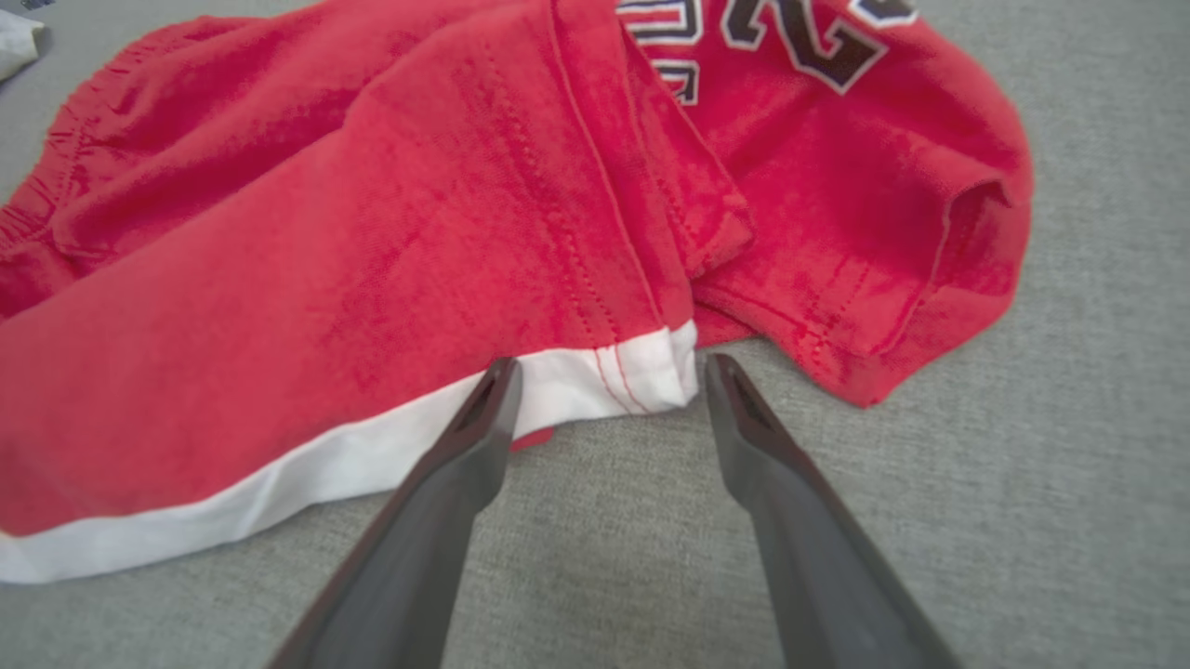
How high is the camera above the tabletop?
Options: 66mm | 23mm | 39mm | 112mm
112mm
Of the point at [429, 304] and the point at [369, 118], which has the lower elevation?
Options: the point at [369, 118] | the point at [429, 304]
the point at [429, 304]
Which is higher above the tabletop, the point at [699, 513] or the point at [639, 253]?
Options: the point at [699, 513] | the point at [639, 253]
the point at [639, 253]
